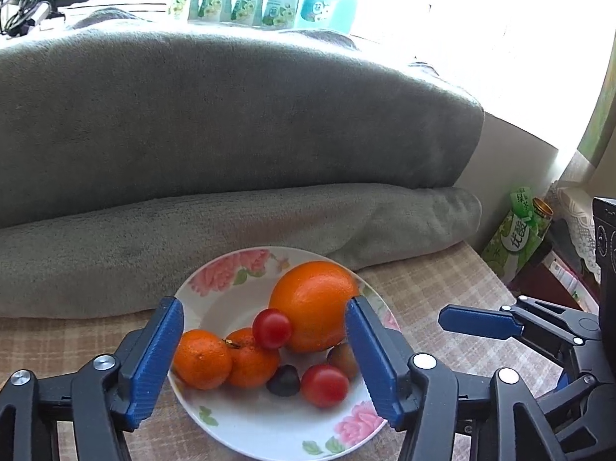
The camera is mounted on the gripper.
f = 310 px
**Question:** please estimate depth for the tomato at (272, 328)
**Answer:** 17.6 cm

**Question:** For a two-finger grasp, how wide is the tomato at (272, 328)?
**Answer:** 2.5 cm

